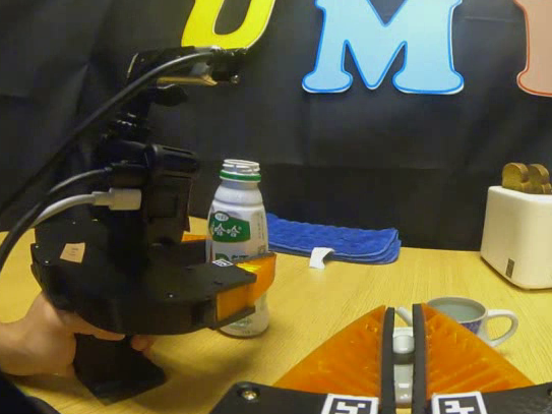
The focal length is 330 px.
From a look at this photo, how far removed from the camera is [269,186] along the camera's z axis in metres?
0.78

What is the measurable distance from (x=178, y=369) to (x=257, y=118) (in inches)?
25.02

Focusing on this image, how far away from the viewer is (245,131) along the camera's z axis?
77.3 cm

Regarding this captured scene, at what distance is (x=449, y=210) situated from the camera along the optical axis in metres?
0.62

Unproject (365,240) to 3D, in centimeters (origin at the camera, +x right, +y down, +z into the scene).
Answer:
(17.7, 7.8, 63.6)

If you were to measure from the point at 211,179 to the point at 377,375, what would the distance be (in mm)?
799

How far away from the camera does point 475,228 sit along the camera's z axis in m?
0.61

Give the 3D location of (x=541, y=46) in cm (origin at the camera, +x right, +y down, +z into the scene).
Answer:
(57.1, -41.7, 46.4)

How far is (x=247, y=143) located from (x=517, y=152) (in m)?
0.63

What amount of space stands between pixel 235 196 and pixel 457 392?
0.849 ft

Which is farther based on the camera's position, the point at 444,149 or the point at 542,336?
the point at 444,149

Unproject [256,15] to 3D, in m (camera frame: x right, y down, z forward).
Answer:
(-0.092, -0.528, 0.696)

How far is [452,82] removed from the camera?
1.845 ft

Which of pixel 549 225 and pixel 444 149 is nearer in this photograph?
pixel 549 225

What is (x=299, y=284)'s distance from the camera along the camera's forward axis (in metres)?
0.49

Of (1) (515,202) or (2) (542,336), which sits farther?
(1) (515,202)

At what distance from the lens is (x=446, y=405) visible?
0.05 metres

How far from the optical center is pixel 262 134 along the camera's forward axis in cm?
75.7

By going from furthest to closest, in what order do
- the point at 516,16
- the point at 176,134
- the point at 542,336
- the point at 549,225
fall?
the point at 176,134 > the point at 516,16 > the point at 549,225 > the point at 542,336

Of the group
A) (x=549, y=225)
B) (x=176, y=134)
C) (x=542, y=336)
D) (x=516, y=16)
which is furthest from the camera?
(x=176, y=134)

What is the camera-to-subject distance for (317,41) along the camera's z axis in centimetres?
66.8

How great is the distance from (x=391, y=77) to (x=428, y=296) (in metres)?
0.51

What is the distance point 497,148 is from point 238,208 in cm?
57.5
